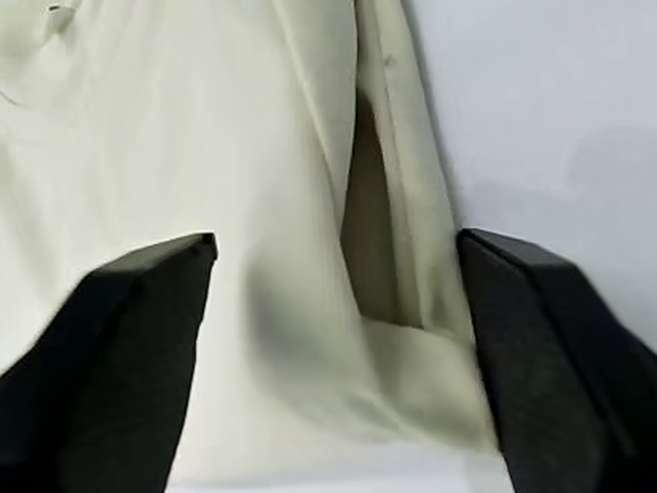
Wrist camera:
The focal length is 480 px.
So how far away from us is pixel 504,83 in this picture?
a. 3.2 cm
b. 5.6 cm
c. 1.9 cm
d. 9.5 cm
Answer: d
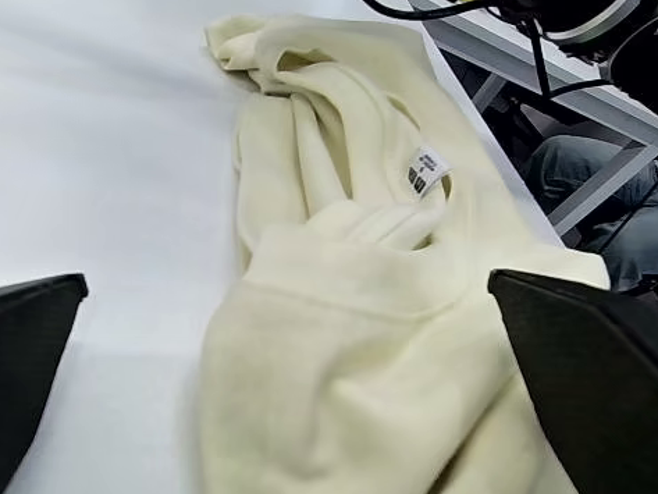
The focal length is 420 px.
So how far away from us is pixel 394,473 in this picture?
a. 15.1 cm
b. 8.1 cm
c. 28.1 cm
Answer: b
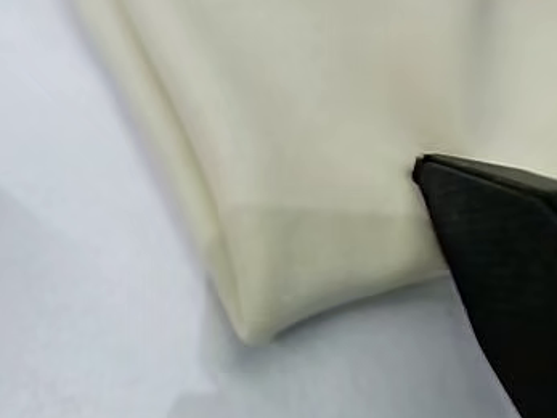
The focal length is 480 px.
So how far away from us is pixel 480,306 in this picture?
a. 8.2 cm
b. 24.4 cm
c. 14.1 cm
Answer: a
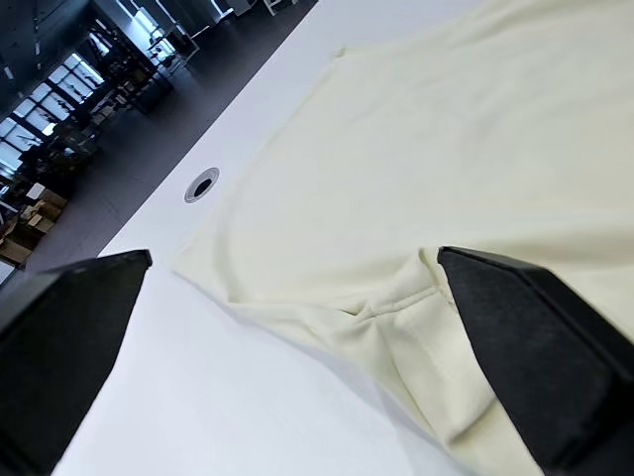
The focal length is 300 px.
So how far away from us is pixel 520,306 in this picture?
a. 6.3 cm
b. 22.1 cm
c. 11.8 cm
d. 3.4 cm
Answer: a
